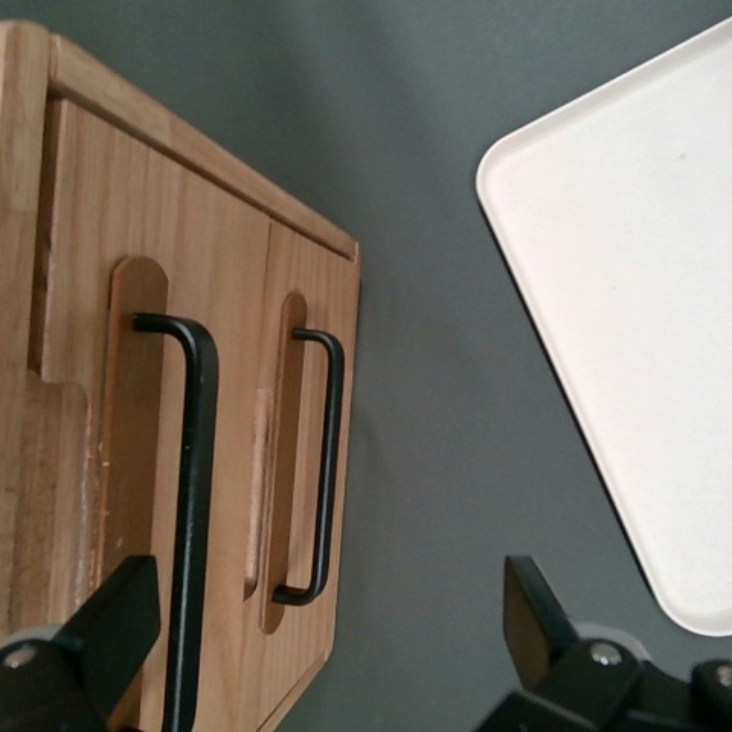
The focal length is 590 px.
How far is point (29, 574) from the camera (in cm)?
18.9
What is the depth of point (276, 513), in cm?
35.7
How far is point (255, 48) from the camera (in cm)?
51.6
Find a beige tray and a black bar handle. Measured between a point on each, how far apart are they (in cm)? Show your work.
Beige tray: pixel (690, 304), depth ~ 41.1 cm
Black bar handle: pixel (199, 458), depth ~ 21.8 cm
Difference in the image plane ~ 30.2 cm
Depth difference = 41.1 - 21.8 = 19.3 cm
Distance = sqrt(difference in the image plane**2 + depth difference**2) = sqrt(30.2**2 + 19.3**2) = 35.8 cm
